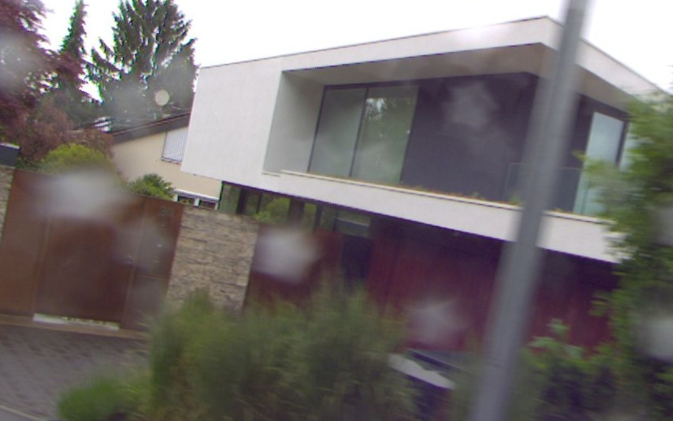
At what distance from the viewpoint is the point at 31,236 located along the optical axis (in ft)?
40.7

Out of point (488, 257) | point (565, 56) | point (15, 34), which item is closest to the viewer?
point (565, 56)

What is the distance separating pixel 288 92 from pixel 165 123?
62.7 ft

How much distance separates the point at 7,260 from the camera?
1235 cm

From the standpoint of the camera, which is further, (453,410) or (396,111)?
(396,111)

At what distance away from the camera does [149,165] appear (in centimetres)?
4031

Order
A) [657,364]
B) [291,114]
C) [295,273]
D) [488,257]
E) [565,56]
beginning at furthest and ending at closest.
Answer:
[291,114], [295,273], [488,257], [657,364], [565,56]

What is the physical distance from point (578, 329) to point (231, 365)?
6084 mm

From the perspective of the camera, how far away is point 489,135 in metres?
15.6

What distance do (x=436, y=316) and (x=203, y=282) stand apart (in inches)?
151

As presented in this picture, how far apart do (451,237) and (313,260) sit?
283 centimetres

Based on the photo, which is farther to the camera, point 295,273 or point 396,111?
point 396,111

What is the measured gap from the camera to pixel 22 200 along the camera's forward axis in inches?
485

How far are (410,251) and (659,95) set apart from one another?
9413 mm

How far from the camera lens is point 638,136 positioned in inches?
178

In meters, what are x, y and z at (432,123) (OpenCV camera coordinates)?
(2.12, -1.83, 17.48)

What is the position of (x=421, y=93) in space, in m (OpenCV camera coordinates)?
(1.94, -2.51, 18.10)

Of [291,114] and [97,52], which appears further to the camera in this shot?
[97,52]

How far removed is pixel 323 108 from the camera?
22979 millimetres

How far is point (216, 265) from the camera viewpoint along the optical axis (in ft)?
44.7

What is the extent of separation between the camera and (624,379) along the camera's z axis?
183 inches

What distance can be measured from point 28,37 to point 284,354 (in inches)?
392

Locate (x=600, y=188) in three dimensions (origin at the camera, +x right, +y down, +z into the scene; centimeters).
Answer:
(152, -13, 446)
